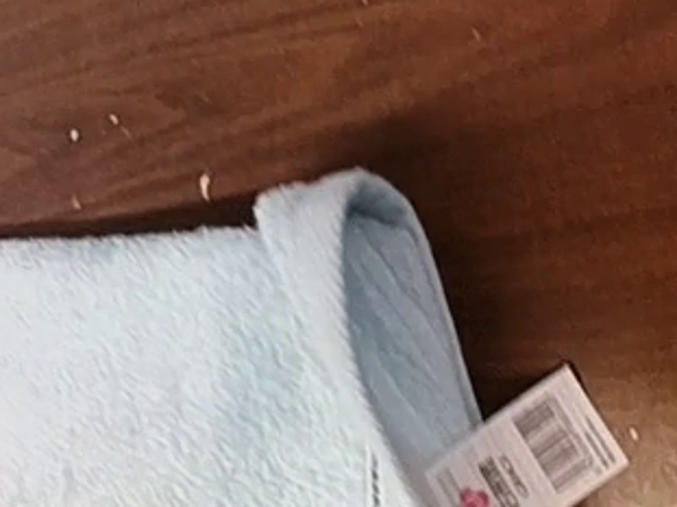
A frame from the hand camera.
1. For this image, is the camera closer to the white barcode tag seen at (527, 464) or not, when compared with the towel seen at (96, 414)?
yes
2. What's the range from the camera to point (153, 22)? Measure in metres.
0.239 m
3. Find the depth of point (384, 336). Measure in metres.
0.168 m
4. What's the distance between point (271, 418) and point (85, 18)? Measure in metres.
0.161 m
